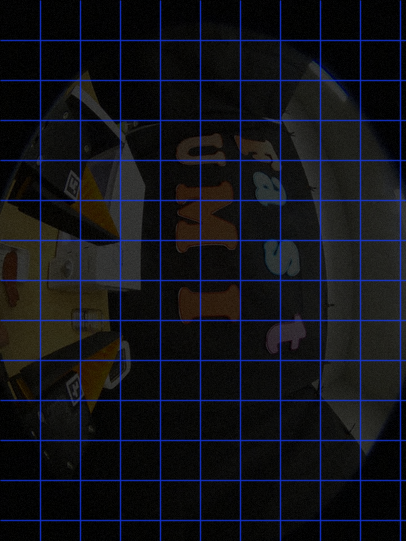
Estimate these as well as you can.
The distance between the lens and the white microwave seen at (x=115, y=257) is 37.3 cm.
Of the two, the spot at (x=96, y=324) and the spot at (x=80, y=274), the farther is the spot at (x=96, y=324).
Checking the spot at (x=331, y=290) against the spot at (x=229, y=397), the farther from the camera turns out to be the spot at (x=331, y=290).
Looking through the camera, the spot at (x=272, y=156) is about 85.1 cm away.
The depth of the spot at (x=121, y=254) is 41.2 cm.
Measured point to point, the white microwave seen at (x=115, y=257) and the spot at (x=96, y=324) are 29.9 cm apart.
